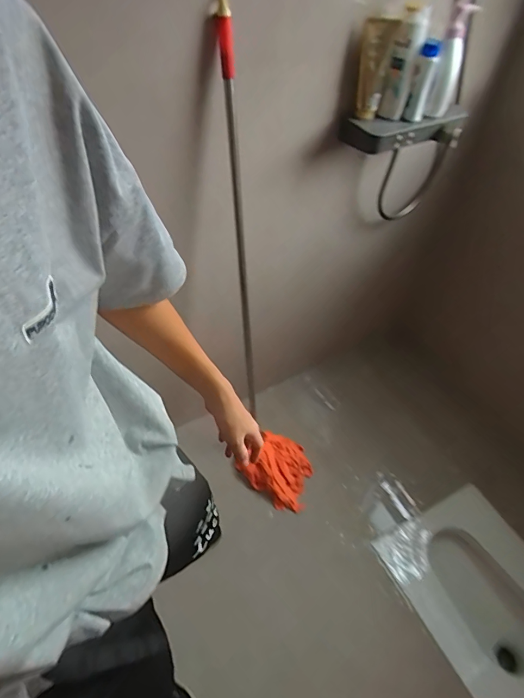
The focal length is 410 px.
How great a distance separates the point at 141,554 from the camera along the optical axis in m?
0.477

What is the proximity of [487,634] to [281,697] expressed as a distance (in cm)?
76.3

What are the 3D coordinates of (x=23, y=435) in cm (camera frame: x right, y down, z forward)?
(-16.3, 5.9, 28.2)

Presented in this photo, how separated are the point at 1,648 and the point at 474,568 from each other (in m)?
1.591

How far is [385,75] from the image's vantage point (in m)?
0.934

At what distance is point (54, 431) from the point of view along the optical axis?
316 mm

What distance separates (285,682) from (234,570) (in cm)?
32.8

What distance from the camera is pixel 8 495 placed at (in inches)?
9.84

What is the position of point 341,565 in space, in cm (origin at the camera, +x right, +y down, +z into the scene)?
(26.3, 71.7, 136.5)

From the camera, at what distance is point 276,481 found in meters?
1.461

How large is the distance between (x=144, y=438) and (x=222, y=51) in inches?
28.69

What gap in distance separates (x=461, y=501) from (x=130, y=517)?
146.3 centimetres

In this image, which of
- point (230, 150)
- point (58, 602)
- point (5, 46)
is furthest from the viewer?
point (230, 150)

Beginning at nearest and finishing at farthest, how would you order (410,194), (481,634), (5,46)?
1. (5,46)
2. (410,194)
3. (481,634)

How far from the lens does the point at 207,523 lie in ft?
2.692

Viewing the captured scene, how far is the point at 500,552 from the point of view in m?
1.396

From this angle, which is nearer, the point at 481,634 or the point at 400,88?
the point at 400,88

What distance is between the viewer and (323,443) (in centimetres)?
184.4

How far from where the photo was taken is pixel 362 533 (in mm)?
1408

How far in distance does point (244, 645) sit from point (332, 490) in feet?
1.833

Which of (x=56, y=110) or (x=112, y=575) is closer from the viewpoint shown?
(x=56, y=110)

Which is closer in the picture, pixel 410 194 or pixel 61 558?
pixel 61 558

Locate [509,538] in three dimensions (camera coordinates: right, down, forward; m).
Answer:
(0.859, 0.659, 1.436)
